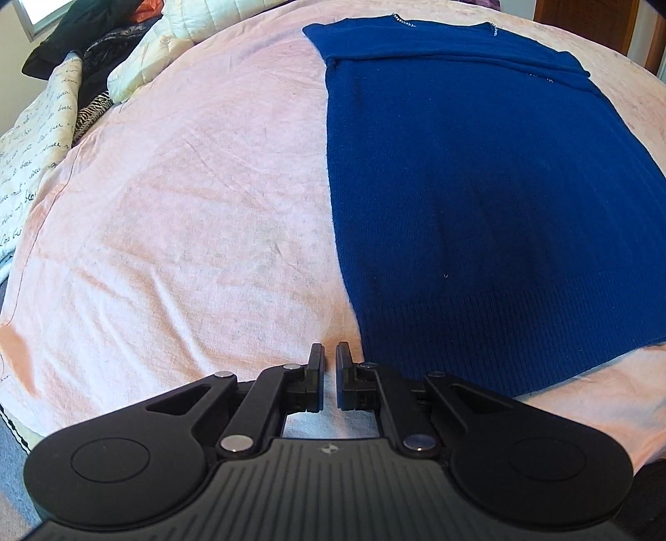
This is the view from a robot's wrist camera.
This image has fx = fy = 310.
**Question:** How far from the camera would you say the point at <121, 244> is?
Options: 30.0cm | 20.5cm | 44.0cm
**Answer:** 20.5cm

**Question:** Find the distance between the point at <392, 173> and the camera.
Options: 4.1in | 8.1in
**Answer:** 8.1in

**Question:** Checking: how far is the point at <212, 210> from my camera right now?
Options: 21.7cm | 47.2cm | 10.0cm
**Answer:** 21.7cm

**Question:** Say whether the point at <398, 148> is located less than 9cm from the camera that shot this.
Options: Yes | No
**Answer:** No

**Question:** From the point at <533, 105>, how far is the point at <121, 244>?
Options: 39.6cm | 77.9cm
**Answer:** 39.6cm

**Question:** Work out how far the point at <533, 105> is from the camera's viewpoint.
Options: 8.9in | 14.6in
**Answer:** 8.9in

